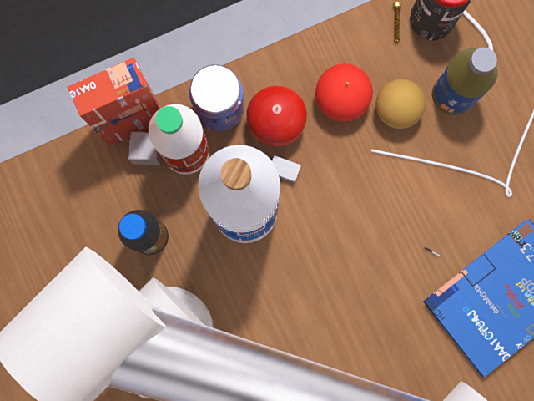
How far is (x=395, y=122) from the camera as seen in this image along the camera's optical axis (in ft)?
3.380

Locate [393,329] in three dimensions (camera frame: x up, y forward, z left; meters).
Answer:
(-0.173, 1.041, -0.170)

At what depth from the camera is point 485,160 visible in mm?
1071

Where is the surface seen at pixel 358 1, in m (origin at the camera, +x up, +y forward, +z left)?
(0.482, 1.876, -0.221)

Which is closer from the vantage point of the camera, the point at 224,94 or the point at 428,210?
the point at 224,94

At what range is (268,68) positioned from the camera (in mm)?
1089

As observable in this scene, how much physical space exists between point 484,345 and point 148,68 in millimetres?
1130

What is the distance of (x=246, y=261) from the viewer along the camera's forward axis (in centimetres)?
105.4

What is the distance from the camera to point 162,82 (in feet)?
6.069

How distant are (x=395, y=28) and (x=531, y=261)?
36.9 cm

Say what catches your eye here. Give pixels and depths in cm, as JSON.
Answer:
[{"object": "ball", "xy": [400, 104], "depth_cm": 101.5}]

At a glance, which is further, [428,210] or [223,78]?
[428,210]

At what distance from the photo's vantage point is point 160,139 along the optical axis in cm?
91.9

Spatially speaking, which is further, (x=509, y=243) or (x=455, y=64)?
(x=509, y=243)

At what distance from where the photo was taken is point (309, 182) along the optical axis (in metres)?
1.068

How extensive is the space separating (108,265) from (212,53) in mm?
1282

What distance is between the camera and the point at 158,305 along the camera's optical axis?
838 mm

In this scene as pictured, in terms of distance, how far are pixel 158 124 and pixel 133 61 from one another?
8.8 centimetres
